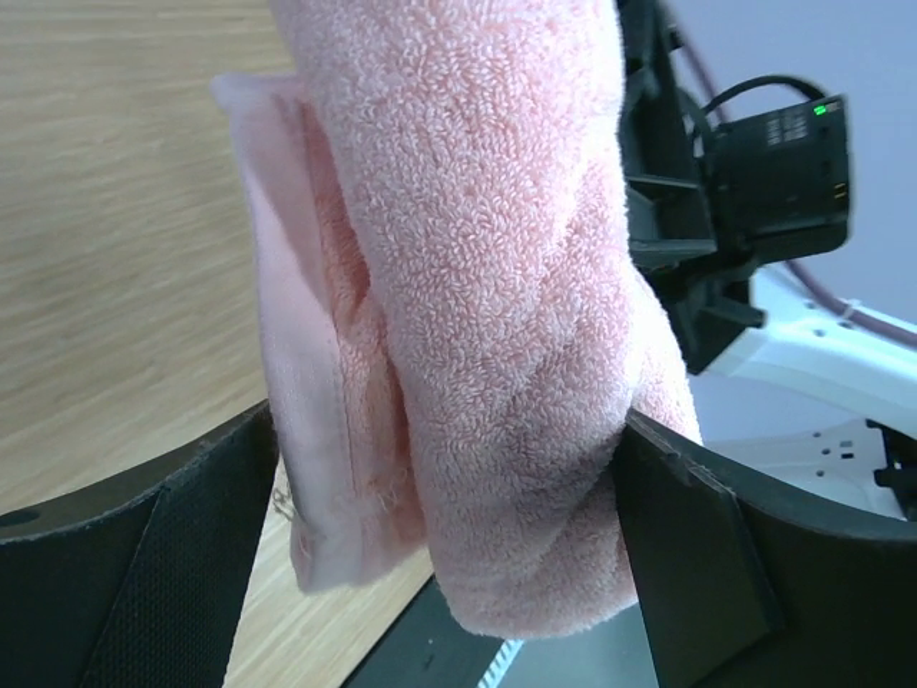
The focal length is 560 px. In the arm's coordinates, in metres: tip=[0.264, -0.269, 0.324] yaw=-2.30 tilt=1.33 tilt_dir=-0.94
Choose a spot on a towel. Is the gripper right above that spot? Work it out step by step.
Towel: pixel (466, 333)
Going straight down, the gripper lands at: (447, 416)
Offset right in the image ≈ -0.029 m (measured parallel to the ground, though from here the point appears right of the landing spot)
Offset up in the image ≈ 0.004 m
Image right, in the arm's axes = (cos(yaw), sin(yaw)) = (cos(-2.30), sin(-2.30)) = (-0.666, -0.746)
Image up, in the arm's axes = (-sin(yaw), cos(yaw)) = (0.746, -0.666)
Move = offset right · image right + offset up · image up = -0.029 · (-0.666, -0.746) + 0.004 · (0.746, -0.666) = (0.022, 0.019) m
Goal = tip + move = (0.264, -0.269) + (0.022, 0.019) = (0.286, -0.250) m
Distance to move = √(0.022² + 0.019²) = 0.029 m
Lined up (within 0.02 m)? 0.029 ≥ 0.02, so no
